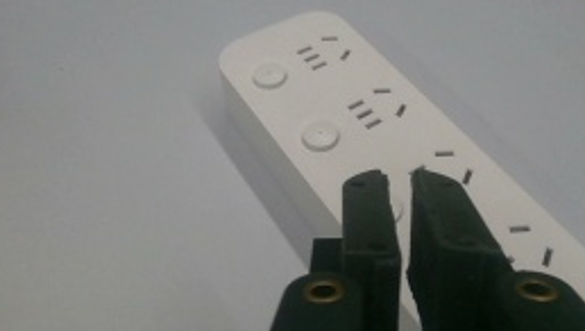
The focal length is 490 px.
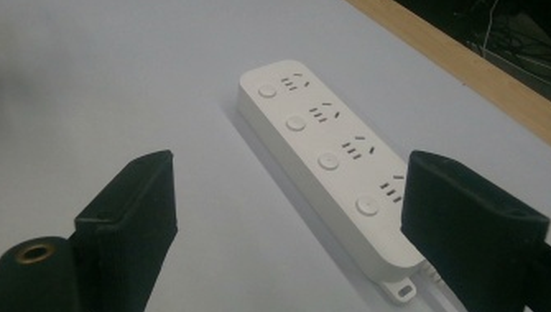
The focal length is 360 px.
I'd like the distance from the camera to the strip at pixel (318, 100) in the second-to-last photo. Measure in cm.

Around 21.5 centimetres

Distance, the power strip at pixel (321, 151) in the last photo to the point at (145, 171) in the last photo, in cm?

Around 19.6 centimetres

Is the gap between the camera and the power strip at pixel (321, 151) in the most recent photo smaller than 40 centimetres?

Yes

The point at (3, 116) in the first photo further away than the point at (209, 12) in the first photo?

No

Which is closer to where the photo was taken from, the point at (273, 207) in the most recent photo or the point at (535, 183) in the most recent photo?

The point at (273, 207) in the most recent photo

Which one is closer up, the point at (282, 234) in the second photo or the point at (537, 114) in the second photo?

The point at (282, 234) in the second photo

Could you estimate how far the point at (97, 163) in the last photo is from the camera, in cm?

Around 27.1 centimetres

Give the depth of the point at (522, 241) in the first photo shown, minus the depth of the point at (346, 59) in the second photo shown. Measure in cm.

-23.1 centimetres

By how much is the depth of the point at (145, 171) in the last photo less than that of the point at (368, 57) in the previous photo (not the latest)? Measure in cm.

14.6 centimetres

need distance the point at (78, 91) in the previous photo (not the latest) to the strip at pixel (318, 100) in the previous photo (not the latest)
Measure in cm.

Around 13.6 centimetres

